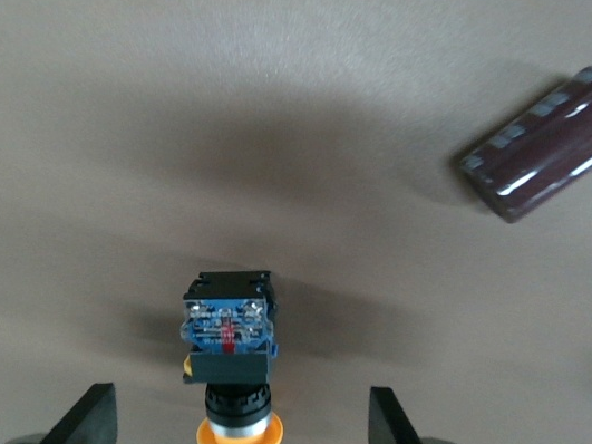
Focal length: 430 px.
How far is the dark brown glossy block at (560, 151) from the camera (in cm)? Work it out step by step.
Physical size ~ 3.0 cm
Endpoints: (528, 106), (578, 177)
Apparent size = sqrt((578 - 528)**2 + (177 - 106)**2) = 87 px
Depth = focal length * physical size / apparent size = 430 * 3.0 / 87 = 14.8 cm
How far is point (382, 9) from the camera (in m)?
0.157
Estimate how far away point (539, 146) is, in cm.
14.6
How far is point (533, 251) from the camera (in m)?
0.182
